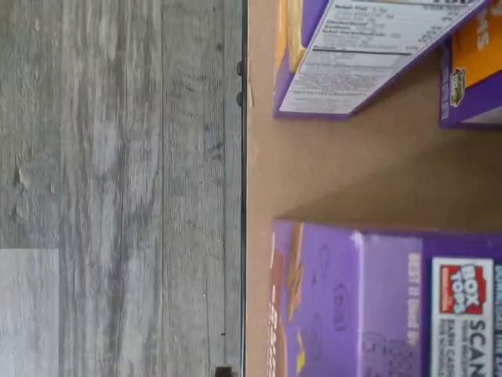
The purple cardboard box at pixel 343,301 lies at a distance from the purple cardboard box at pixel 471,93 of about 0.20 m.
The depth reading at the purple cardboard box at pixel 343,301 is 0.11 m.
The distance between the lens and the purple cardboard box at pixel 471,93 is 0.26 m.
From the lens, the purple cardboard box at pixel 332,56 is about 0.18 m away.
